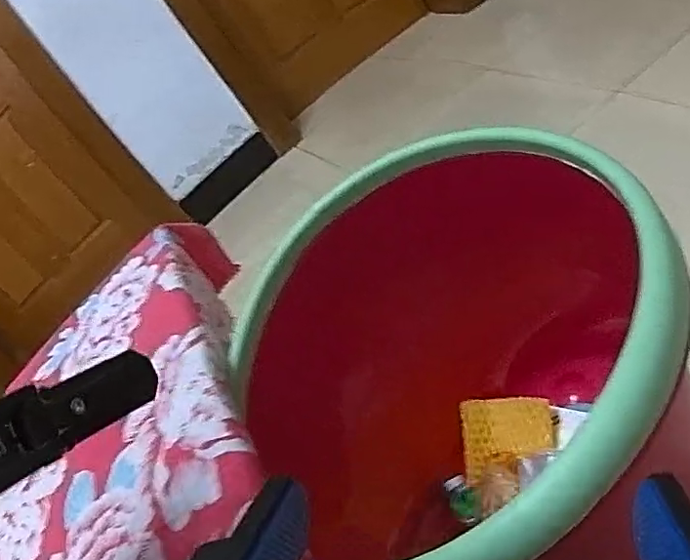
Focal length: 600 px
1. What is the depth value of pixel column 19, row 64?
59.9 inches
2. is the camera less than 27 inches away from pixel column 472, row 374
yes
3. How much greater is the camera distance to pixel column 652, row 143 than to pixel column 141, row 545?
31.3 inches
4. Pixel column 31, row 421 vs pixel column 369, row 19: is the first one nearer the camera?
yes
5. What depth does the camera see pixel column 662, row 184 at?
37.6 inches
